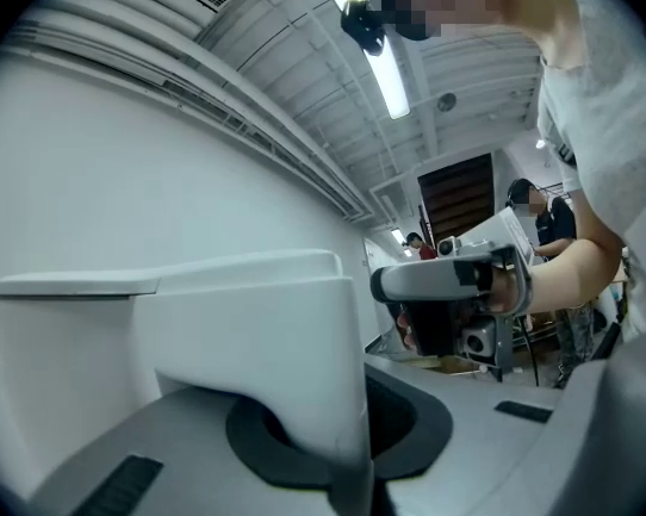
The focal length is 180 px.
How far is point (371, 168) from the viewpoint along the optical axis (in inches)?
91.81

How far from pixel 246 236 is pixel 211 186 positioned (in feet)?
1.414

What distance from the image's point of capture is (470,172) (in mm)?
2126

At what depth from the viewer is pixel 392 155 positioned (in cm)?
184.4

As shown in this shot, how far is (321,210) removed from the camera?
7.730 feet

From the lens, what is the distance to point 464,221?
103.73 inches

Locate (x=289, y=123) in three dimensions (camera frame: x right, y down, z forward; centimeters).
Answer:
(-28.0, -107.2, 126.1)

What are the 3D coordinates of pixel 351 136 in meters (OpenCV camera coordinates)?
(0.293, -1.365, 1.810)

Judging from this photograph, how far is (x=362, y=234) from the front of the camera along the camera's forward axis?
138.51 inches

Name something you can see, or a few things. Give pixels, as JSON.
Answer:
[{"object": "white handle", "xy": [250, 328]}]

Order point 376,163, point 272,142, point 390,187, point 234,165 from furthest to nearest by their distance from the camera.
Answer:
point 390,187 → point 376,163 → point 272,142 → point 234,165

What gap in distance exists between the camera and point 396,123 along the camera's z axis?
5.434 ft

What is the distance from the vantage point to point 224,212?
116.8 cm

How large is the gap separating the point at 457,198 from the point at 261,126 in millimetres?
2835

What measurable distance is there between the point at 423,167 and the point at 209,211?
241.3cm

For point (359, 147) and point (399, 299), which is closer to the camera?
point (399, 299)

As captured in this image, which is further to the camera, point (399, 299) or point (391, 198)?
point (391, 198)

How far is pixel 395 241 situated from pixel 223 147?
420.8cm
